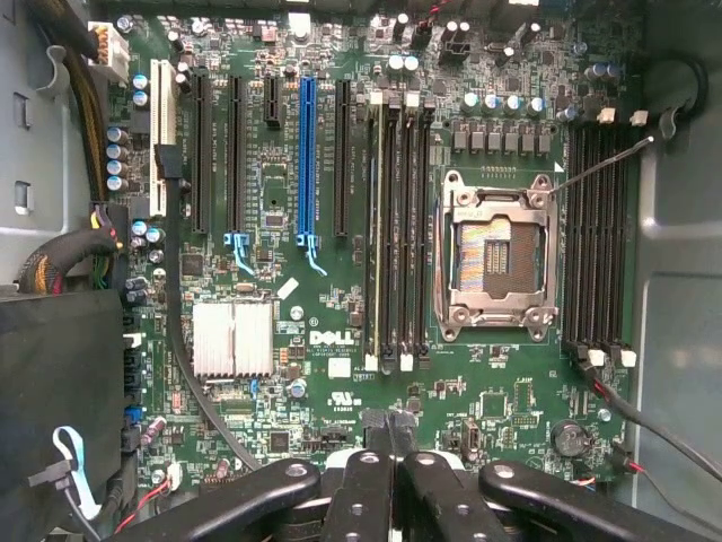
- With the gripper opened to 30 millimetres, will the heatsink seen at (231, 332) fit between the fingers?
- no
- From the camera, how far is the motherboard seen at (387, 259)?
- 265 millimetres or so.
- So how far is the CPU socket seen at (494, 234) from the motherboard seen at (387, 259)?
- Approximately 67 millimetres.
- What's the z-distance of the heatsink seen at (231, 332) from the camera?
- 256 millimetres or so.
